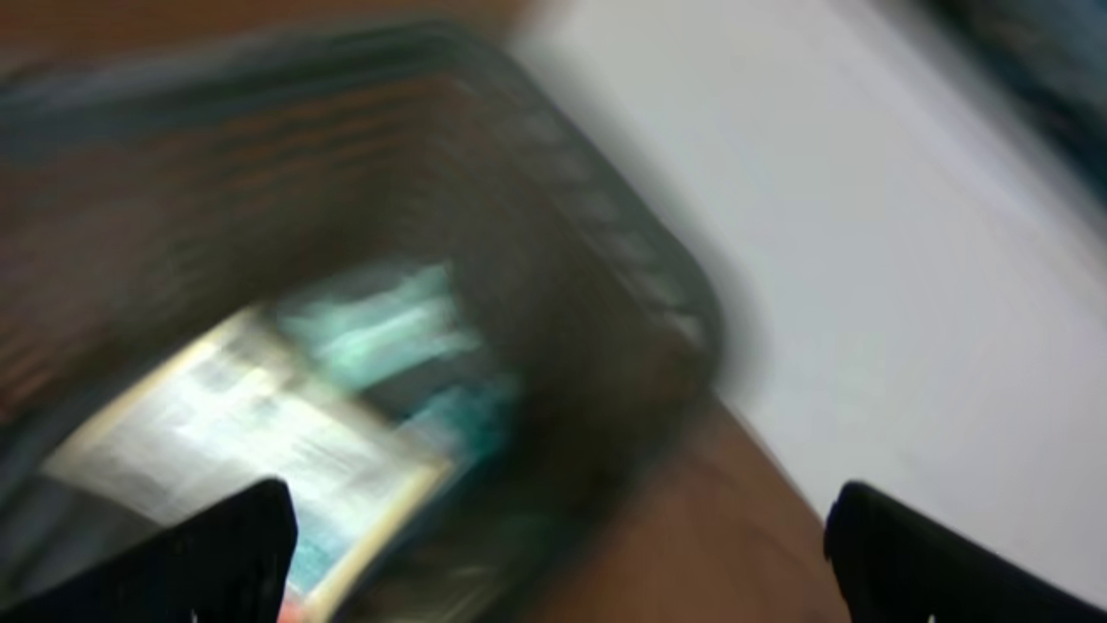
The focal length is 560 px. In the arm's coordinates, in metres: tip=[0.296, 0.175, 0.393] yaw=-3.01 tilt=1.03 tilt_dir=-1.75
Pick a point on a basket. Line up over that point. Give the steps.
Basket: at (239, 165)
Going straight down, the gripper lands at: (315, 585)
Gap right in the picture ~ -0.094 m
Gap up in the picture ~ 0.187 m
Picture right, in the arm's axes = (cos(yaw), sin(yaw)) = (cos(-3.01), sin(-3.01)) = (-0.991, -0.131)
Picture up, in the arm's axes = (-sin(yaw), cos(yaw)) = (0.131, -0.991)
Move = gap right * picture right + gap up * picture up = -0.094 * (-0.991, -0.131) + 0.187 * (0.131, -0.991) = (0.118, -0.173) m
Goal = tip + move = (0.296, 0.175) + (0.118, -0.173) = (0.414, 0.002) m
Distance to move = sqrt(0.118**2 + (-0.173)**2) = 0.209 m
Lined up before the move (within 0.02 m)? 0.209 >= 0.02, so no
